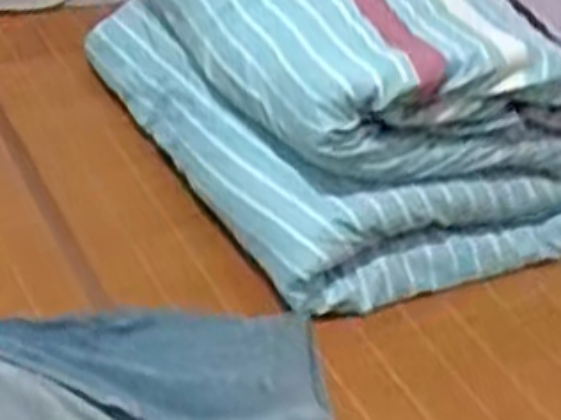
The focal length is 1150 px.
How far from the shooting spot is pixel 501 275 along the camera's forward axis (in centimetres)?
152.9

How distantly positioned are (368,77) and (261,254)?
0.872ft

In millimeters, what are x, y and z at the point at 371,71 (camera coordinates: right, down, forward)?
(102, -157, 1316)

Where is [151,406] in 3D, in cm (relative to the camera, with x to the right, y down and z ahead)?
(-14.6, 22.4, 131.2)

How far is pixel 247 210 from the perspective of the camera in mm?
1466

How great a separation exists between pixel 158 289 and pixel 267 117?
32.3 centimetres

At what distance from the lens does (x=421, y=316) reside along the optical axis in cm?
144.5

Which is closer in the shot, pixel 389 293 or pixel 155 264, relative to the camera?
pixel 389 293

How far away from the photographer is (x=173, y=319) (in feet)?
4.555

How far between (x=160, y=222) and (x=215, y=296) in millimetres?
162

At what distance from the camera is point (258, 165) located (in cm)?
149.0

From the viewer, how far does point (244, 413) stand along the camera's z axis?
1.339 metres

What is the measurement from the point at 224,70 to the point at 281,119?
14.7 centimetres

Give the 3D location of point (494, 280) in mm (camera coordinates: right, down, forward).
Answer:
(270, 89, 1518)

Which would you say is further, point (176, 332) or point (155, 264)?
point (155, 264)

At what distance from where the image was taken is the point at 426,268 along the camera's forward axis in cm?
147.6

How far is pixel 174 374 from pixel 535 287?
495 mm

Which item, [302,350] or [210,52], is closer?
[302,350]

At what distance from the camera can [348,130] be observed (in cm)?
135.6

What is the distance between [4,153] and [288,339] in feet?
2.102

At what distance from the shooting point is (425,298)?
4.803 feet
